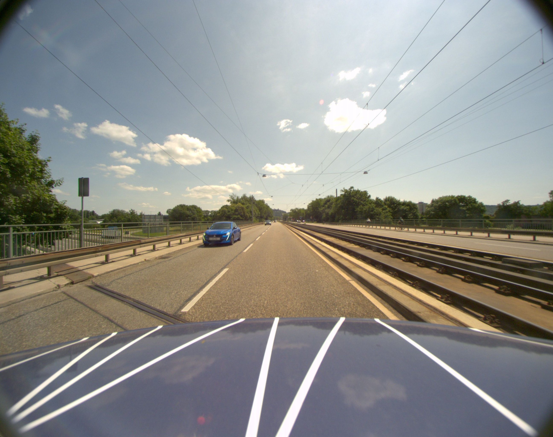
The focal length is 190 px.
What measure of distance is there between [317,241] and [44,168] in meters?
15.0

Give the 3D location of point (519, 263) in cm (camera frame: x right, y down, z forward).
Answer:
(832, 146, 669)

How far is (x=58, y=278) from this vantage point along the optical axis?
5589 millimetres

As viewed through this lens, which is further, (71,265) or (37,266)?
(71,265)

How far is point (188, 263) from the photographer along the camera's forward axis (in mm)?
7573

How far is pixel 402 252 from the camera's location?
9.33m

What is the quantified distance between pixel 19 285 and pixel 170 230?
40.8 ft

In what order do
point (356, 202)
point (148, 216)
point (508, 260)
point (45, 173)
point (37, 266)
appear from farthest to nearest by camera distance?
point (356, 202)
point (148, 216)
point (45, 173)
point (508, 260)
point (37, 266)

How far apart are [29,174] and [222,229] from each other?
8785 millimetres

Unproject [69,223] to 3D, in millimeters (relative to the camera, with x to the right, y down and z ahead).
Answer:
(-12335, 177, 11488)

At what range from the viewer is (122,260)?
310 inches

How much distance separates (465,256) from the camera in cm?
775

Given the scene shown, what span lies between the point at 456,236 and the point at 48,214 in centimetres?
2991

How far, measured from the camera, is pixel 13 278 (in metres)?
4.21

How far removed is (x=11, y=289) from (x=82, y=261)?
1.33m

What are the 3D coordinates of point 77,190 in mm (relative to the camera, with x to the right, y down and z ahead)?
(-9591, -1434, 9309)

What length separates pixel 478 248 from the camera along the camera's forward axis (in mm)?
10912

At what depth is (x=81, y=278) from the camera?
5500 millimetres

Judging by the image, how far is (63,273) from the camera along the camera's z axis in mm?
6067

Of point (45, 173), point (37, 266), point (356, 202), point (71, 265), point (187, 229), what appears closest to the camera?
point (37, 266)

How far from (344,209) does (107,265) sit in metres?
59.8

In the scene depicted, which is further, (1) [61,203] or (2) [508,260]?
(1) [61,203]

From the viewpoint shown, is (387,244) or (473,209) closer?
(387,244)
